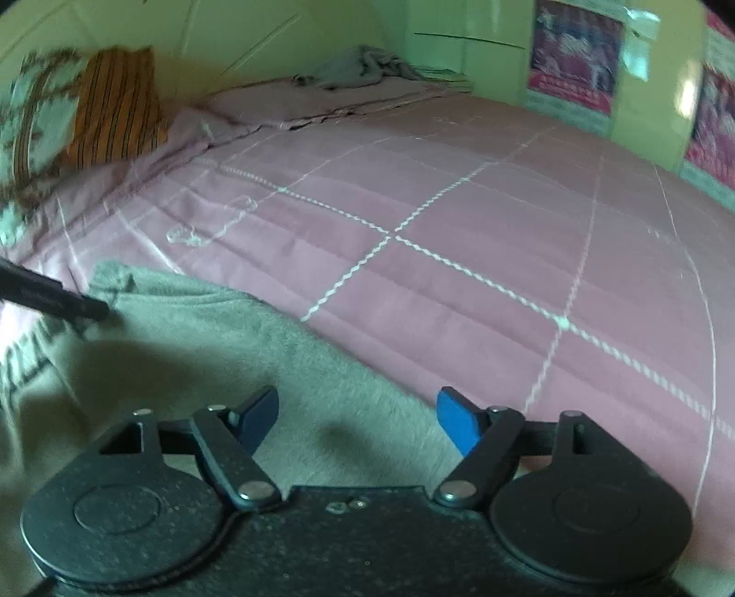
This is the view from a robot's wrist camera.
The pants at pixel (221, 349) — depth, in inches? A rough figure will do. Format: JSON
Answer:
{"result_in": 8}
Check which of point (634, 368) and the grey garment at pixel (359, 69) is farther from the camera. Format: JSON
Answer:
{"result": "grey garment at pixel (359, 69)"}
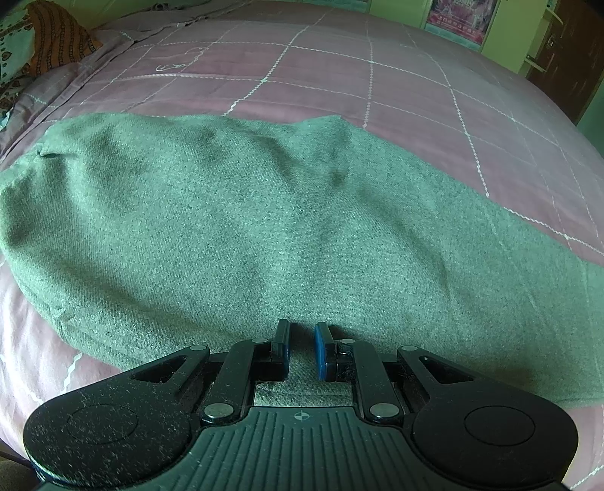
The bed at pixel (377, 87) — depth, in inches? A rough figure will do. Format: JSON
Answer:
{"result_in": 14}
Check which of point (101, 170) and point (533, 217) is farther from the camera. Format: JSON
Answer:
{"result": "point (533, 217)"}
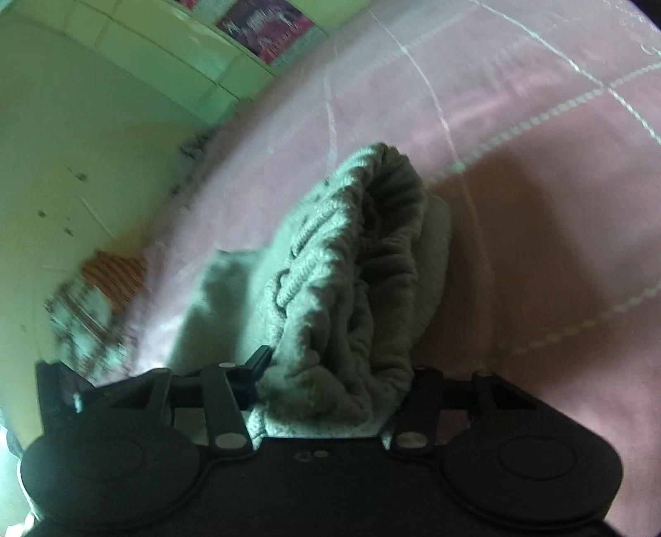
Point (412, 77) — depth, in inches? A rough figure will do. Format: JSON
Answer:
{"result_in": 13}
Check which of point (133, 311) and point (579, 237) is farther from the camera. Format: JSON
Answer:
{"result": "point (133, 311)"}
